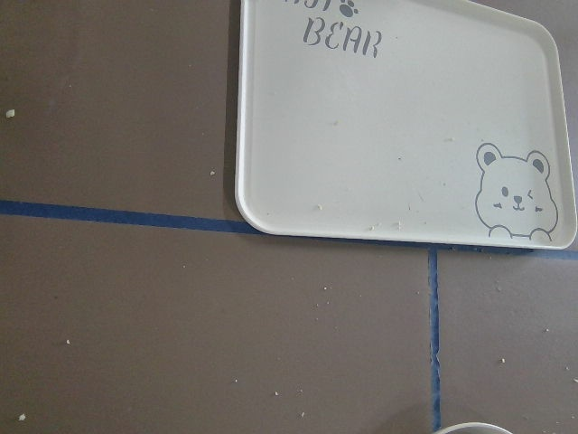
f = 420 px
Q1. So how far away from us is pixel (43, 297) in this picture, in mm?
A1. 287 mm

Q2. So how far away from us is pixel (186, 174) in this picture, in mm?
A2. 333 mm

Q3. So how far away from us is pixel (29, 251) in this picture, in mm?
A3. 288 mm

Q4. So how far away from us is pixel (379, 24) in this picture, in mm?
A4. 421 mm

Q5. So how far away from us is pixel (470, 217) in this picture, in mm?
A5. 422 mm

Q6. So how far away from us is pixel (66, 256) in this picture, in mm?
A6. 296 mm

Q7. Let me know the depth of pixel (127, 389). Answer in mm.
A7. 296 mm

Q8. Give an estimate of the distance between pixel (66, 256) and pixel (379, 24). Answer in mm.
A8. 355 mm

